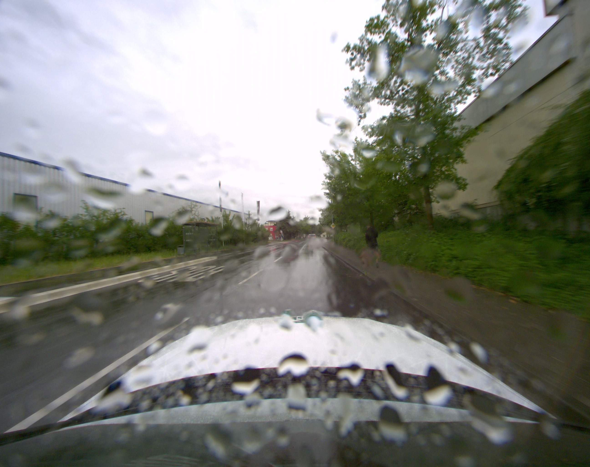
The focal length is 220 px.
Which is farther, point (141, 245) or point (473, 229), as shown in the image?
point (141, 245)

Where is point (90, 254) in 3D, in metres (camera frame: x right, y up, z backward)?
(-11.75, -1.24, -12.42)

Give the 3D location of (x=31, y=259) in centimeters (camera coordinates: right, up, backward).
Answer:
(-1233, -123, -1017)

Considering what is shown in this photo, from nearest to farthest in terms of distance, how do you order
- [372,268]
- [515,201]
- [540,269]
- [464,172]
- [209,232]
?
[540,269] → [515,201] → [372,268] → [464,172] → [209,232]

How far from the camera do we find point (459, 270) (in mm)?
5856

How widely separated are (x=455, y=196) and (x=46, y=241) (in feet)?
72.8

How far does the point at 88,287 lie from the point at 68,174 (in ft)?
40.6

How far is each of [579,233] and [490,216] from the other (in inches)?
199

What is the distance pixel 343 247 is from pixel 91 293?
20153mm

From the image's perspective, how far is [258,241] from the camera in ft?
125

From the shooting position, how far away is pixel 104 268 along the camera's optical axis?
10.4 m

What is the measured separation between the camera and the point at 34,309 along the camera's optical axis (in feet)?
17.9

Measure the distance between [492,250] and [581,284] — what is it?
9.56 ft

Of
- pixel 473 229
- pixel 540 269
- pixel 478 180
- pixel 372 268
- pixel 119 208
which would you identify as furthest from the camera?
pixel 119 208

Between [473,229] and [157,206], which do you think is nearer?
[473,229]

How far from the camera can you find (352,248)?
19297 millimetres

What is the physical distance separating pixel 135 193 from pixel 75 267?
11358 millimetres

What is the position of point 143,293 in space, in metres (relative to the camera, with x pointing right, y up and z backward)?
(-10.45, -4.07, -14.82)

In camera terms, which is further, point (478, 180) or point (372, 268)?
point (478, 180)

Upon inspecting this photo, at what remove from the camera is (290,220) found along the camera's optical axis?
67.9 meters

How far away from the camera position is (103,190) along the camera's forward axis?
644 inches

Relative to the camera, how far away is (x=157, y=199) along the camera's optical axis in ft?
70.2

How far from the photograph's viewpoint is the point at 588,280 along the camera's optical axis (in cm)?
354
